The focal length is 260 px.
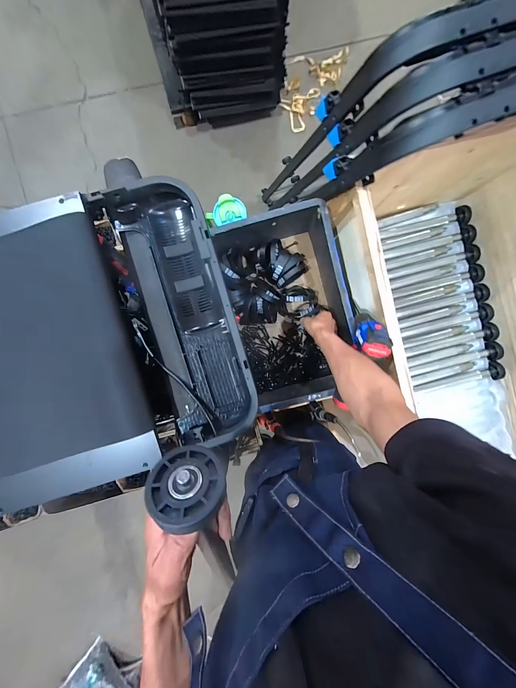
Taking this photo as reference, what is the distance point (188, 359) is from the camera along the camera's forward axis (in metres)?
0.494

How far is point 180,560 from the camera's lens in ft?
0.772

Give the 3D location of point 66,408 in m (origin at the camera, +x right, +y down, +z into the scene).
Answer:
(-0.953, 0.322, 1.293)

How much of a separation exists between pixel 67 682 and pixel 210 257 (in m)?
2.098

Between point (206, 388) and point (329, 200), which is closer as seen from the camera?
point (206, 388)

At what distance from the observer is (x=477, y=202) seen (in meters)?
0.896

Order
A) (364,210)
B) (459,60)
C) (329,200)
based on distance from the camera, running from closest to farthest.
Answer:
(459,60) < (364,210) < (329,200)

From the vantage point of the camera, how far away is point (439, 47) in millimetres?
381

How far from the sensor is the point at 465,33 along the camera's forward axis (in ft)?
1.204

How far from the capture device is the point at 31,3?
129.7cm

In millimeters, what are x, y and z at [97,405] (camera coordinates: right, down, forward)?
(-839, 322, 1352)

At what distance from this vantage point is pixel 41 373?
3.759 feet

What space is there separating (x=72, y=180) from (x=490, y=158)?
1.756m

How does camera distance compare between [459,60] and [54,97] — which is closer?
[459,60]

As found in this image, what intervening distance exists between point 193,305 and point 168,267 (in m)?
0.086

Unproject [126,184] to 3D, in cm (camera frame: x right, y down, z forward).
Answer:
(-23.7, -28.8, 46.7)

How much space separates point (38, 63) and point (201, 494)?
2.139 m

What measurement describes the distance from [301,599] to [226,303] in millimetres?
386

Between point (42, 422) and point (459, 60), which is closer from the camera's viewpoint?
point (459, 60)

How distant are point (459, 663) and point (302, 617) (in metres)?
0.100

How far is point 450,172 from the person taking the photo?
706 millimetres

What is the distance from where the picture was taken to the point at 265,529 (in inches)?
17.39

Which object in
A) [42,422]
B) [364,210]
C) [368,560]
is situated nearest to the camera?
[368,560]
